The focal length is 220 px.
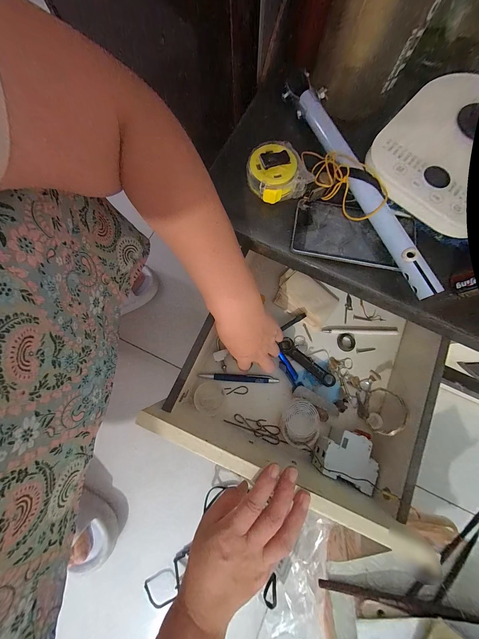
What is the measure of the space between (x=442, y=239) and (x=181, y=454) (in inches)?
23.36

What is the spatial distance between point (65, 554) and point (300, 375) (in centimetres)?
34.2

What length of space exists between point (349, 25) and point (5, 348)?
0.523m

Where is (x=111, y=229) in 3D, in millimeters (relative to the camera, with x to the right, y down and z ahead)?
(-150, -106, 251)

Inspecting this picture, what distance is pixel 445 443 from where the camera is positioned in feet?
1.528

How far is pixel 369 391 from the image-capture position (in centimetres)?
35.8

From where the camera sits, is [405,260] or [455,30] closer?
[405,260]

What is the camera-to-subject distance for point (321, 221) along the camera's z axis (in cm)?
25.5

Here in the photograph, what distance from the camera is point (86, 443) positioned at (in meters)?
0.232

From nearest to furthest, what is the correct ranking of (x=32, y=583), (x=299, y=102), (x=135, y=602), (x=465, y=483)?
1. (x=32, y=583)
2. (x=299, y=102)
3. (x=135, y=602)
4. (x=465, y=483)

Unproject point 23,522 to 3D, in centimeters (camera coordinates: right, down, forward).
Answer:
(-16.8, 15.8, 16.7)

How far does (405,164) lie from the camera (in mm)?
240

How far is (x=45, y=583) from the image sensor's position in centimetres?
19.0

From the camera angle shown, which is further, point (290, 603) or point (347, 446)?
point (290, 603)

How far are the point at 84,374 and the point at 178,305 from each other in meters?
0.330

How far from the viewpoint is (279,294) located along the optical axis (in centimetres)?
38.5

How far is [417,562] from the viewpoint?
0.302 metres

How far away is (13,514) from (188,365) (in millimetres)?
182

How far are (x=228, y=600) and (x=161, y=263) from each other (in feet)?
1.849

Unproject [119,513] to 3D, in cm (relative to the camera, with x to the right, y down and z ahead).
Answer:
(-24.1, 39.0, 43.4)

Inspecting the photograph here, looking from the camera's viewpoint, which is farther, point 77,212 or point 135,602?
point 135,602

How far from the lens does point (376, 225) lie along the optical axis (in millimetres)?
241

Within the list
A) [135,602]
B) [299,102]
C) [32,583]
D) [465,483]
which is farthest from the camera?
[465,483]
